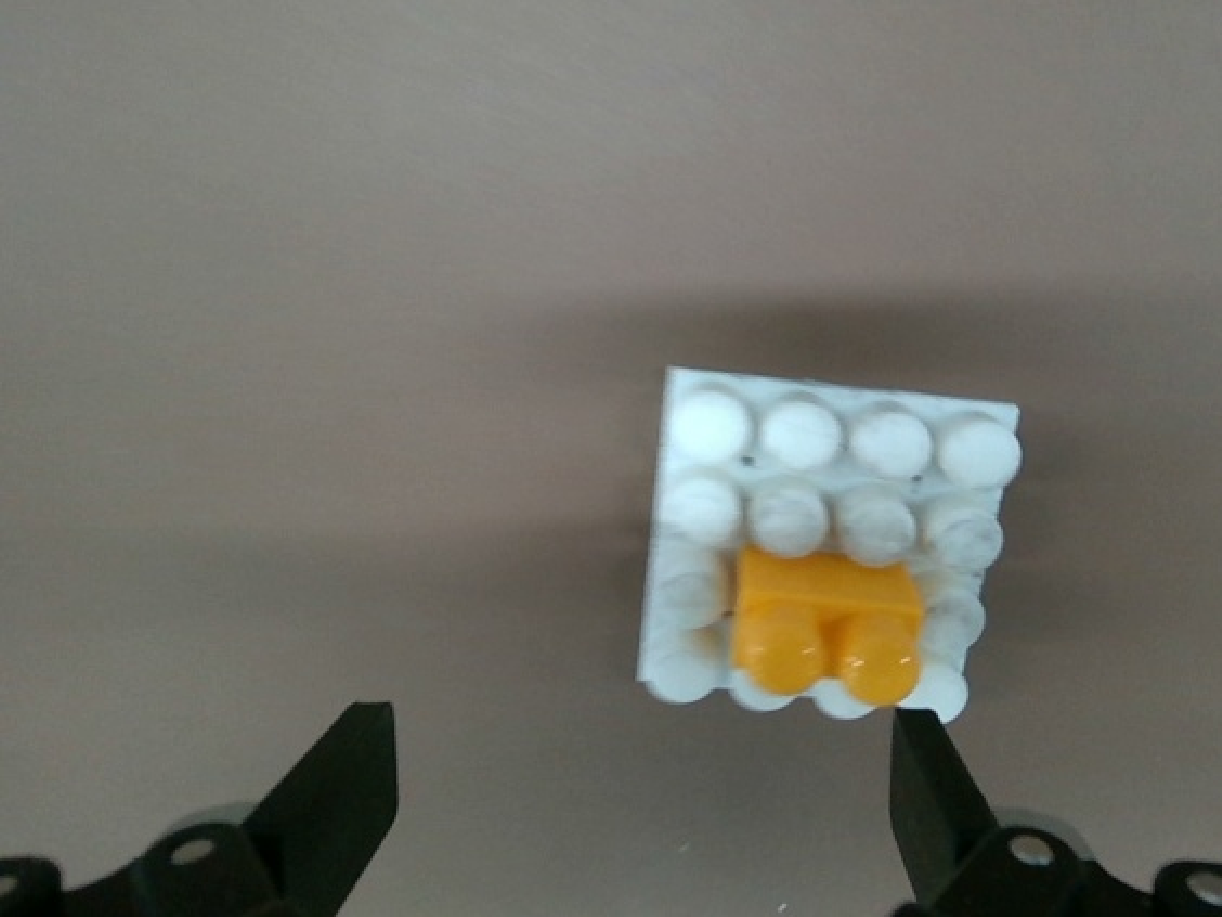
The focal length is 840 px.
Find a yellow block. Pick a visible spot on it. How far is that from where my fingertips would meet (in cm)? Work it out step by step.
Where the fingertips would meet: at (647, 726), depth ≈ 16.4 cm
Yellow block: at (824, 623), depth ≈ 28.6 cm
Ahead = object depth - fingertip depth = 28.6 - 16.4 = 12.2 cm
Right of the fingertips ≈ 5.3 cm
Down from the fingertips ≈ 1.1 cm
Total distance = √(ahead² + right² + down²) = √(12.2² + 5.3² + 1.1²) = 13.3 cm
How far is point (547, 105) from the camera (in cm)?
28.1
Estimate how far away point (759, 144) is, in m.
0.285
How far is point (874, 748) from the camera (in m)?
0.349
